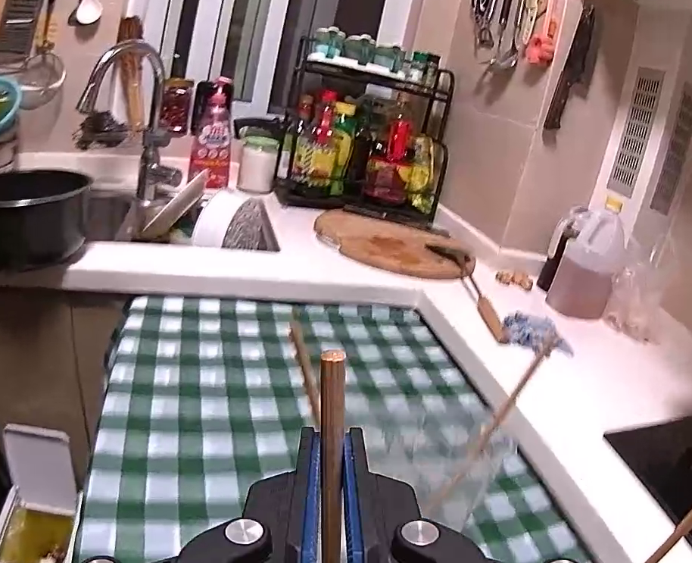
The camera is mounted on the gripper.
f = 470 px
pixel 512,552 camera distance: 15.2 in
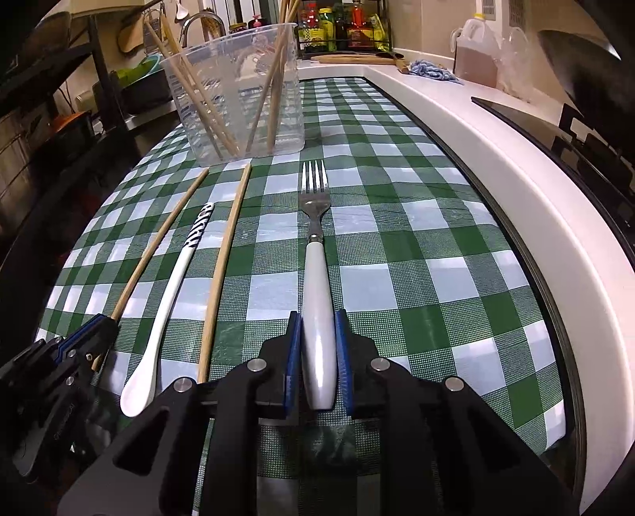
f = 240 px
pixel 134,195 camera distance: 10.1 in
